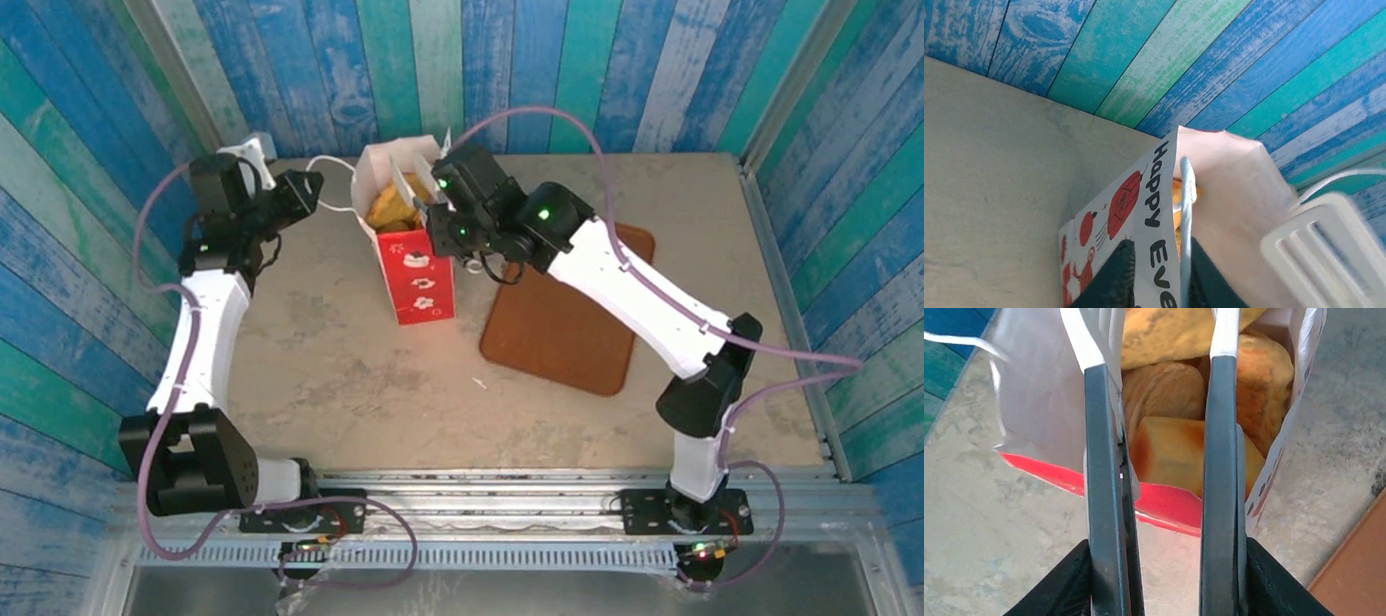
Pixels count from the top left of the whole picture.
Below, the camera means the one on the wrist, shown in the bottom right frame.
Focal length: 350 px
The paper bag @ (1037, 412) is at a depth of 196 millimeters.
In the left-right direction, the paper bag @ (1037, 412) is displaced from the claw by 73 millimeters left.
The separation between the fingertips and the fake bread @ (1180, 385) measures 195 millimeters.
